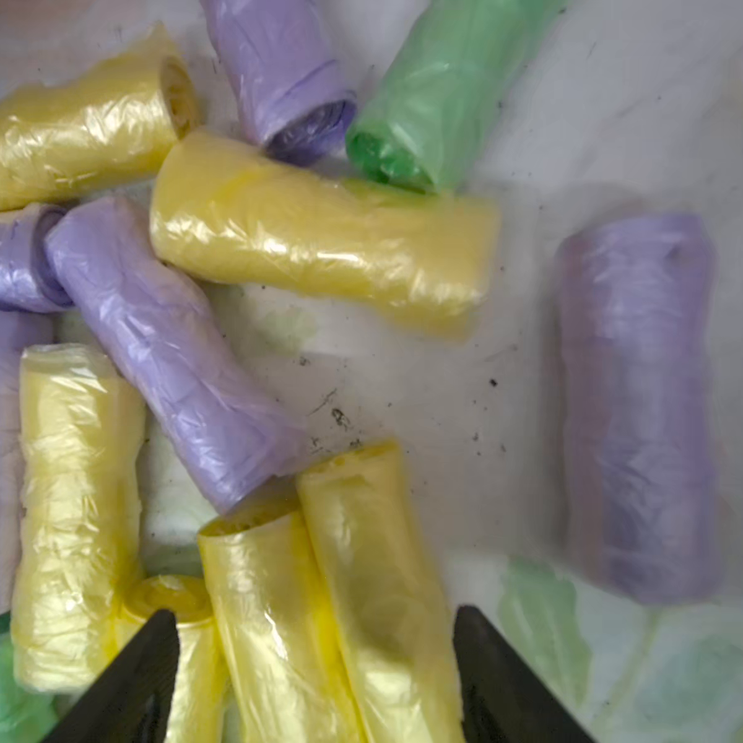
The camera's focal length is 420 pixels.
Please report the left/right offset of the green roll at pixel 418,132 from the gripper.
right 0.028 metres
what sideways move puts the gripper in line with the yellow roll at pixel 59,143?
left 0.085 metres
By how much should the gripper move forward to bring its tips level with the green roll at pixel 418,132?
0.071 metres
To point directly at the yellow roll at pixel 59,143, which way does the arm need to shift in the wrist camera view, upward or downward?
up
How much up or down, in tool terms, separates the jaws' aim from the green roll at pixel 418,132?
up 0.095 metres
At what distance from the camera does the yellow roll at pixel 59,143 appear?
0.137 metres
